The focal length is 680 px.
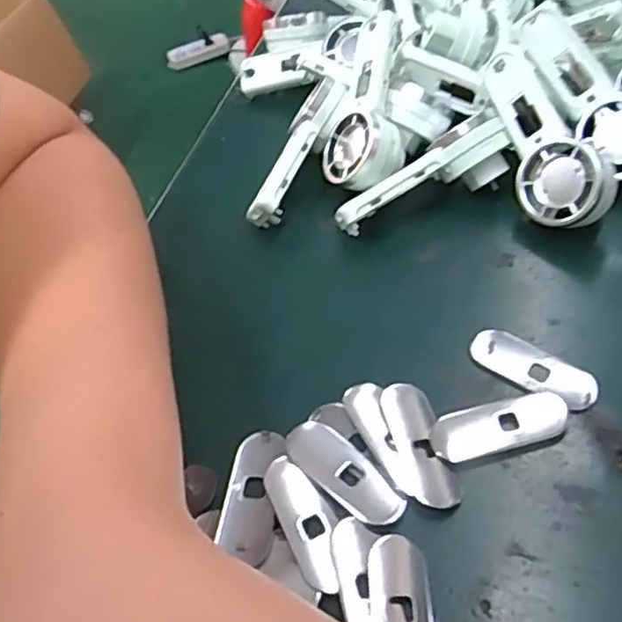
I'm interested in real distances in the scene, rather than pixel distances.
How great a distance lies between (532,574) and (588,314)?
108 millimetres

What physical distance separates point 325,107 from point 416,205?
0.07 meters

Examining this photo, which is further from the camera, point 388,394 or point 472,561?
point 388,394

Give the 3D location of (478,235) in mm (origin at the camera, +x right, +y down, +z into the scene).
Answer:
(81, -37, 322)

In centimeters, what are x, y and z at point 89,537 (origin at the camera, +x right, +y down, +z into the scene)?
(-4.4, 4.4, 14.7)

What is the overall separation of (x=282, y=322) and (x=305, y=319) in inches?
0.45

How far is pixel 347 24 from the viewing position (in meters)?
0.39

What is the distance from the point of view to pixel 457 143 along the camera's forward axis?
312 mm

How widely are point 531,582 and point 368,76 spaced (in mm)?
242

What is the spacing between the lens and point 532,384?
0.870 feet

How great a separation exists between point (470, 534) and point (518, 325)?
0.288 ft

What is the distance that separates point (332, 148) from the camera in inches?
13.46

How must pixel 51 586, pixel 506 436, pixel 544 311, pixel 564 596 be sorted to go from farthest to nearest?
pixel 544 311 → pixel 506 436 → pixel 564 596 → pixel 51 586

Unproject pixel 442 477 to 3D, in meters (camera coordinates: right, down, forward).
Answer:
(0.047, 0.058, 0.248)

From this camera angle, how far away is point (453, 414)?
0.26 m

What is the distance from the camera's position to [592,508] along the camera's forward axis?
23.3cm

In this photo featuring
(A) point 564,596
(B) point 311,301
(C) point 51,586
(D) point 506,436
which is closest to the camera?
(C) point 51,586

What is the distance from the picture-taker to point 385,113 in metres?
0.34

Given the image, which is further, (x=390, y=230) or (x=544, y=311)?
(x=390, y=230)

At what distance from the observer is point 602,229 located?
30.7cm

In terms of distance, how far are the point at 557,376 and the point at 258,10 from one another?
0.97 m

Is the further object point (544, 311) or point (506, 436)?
point (544, 311)

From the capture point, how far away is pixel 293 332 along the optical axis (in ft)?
1.03
